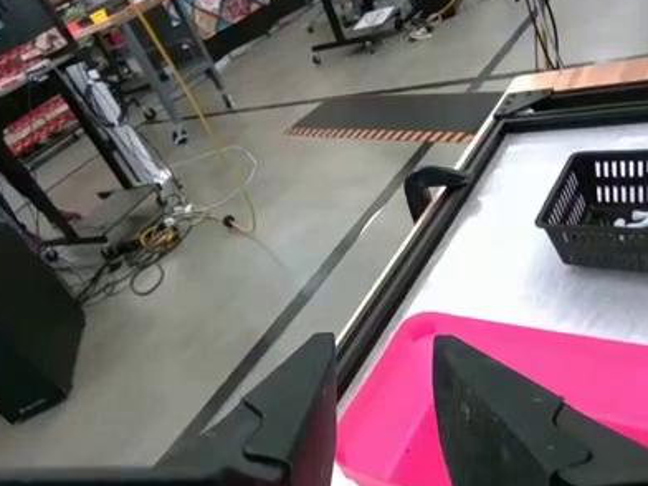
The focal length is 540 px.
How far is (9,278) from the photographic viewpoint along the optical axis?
2081 mm

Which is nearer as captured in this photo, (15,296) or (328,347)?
(328,347)

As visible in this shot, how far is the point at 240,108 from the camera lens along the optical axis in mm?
4353

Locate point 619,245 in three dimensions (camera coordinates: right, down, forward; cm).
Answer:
(22.3, 0.2, 39.7)

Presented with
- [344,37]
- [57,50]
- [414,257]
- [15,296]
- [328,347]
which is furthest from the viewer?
[344,37]

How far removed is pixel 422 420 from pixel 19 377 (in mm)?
2028

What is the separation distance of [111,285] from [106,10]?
2.259 metres

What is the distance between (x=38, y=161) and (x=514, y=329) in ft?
18.155

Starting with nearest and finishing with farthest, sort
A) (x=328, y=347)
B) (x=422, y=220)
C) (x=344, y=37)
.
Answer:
(x=328, y=347) < (x=422, y=220) < (x=344, y=37)

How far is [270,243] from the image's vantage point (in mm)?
2431

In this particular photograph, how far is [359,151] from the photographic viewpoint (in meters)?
2.840

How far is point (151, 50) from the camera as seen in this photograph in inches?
174.37

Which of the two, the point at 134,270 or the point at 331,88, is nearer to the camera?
the point at 134,270

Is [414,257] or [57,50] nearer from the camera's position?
[414,257]

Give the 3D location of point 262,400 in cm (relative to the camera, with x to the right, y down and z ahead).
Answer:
(-0.9, 2.2, 7.4)

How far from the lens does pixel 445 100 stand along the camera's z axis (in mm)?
2938

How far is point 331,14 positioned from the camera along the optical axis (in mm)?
4348

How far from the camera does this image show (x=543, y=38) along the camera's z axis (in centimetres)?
107.2

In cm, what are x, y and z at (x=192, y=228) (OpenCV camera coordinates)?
(-70.4, -7.3, 290.1)

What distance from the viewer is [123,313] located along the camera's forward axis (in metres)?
2.460

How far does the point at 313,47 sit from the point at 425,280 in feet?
15.146

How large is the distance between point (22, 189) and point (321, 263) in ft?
5.406

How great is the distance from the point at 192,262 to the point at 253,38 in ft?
13.309
